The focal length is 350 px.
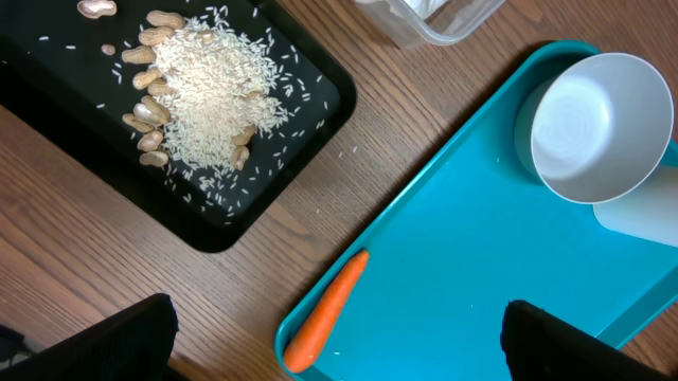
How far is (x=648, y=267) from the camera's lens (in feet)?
1.185

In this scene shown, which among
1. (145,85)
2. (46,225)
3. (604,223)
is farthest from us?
(604,223)

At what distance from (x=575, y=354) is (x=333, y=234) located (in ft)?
0.880

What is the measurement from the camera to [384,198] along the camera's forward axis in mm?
325

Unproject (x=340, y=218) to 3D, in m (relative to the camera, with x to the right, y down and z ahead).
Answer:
(0.001, 0.026, 0.327)

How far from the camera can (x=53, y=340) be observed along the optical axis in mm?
331

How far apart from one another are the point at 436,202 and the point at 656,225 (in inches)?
7.02

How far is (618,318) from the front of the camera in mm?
373

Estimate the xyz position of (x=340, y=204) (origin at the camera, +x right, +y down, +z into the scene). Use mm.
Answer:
(1, 13, 323)

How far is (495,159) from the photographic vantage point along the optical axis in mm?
321

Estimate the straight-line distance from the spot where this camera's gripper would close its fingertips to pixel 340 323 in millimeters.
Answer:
274

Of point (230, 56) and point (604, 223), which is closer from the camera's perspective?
point (230, 56)

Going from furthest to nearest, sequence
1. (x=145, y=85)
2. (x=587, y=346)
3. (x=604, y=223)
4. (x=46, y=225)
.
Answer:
(x=604, y=223) → (x=46, y=225) → (x=145, y=85) → (x=587, y=346)

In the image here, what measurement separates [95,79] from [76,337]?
0.932ft

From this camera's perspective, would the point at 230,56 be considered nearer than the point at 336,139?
Yes

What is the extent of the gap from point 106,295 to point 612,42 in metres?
0.525

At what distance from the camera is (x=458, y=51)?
299 mm

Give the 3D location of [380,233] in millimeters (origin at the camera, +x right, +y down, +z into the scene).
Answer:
(39, 41, 329)

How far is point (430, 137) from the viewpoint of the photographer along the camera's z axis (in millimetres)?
315

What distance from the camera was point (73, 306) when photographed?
0.325 metres

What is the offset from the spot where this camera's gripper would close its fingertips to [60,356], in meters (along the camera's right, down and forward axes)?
(-0.048, -0.005, -0.035)

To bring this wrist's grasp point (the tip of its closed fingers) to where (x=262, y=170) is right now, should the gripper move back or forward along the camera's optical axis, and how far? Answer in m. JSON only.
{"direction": "forward", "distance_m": 0.212}

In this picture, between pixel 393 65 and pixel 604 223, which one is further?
pixel 604 223

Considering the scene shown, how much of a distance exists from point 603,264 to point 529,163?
0.158 meters

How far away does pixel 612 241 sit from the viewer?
351mm

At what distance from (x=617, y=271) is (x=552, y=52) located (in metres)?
0.242

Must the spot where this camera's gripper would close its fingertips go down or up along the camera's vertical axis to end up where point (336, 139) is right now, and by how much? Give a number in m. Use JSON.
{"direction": "up", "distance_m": 0.080}
